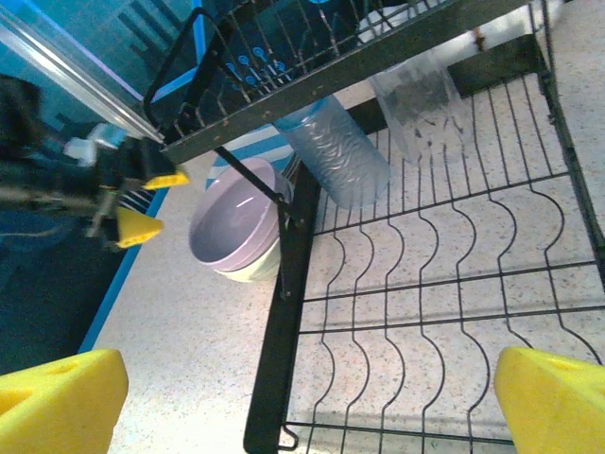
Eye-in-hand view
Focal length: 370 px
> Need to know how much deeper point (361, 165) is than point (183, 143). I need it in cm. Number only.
14.4
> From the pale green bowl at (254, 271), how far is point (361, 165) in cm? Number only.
17.8
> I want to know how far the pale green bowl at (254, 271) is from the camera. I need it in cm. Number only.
45.1
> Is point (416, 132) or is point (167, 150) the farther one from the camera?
point (416, 132)
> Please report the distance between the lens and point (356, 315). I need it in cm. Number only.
40.5
